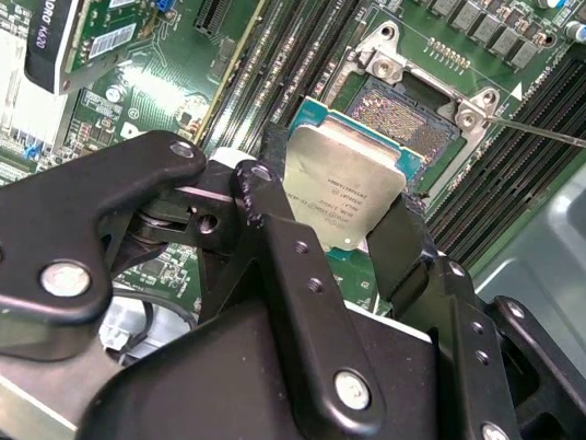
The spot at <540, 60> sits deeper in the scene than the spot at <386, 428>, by 11.4 cm.
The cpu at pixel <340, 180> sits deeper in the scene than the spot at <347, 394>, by 8.7 cm.
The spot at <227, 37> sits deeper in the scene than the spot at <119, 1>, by 5.2 cm.
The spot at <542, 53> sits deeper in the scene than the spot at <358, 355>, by 11.1 cm.
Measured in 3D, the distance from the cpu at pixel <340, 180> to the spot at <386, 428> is 9.3 cm.
